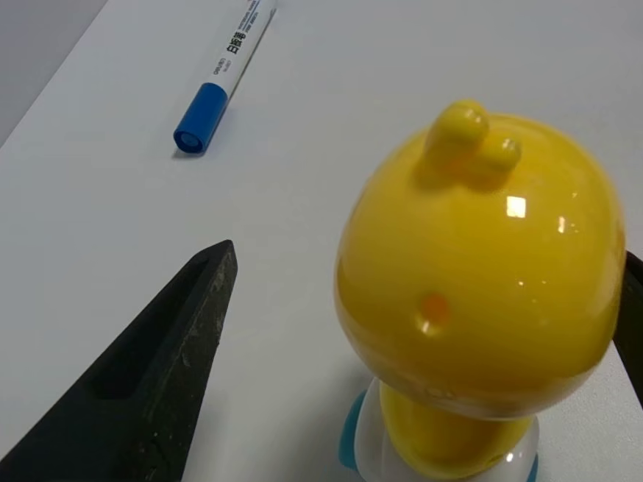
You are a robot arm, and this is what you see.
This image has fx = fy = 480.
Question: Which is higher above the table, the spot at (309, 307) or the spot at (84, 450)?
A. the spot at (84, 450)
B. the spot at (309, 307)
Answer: A. the spot at (84, 450)

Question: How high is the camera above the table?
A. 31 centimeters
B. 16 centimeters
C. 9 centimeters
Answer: B. 16 centimeters

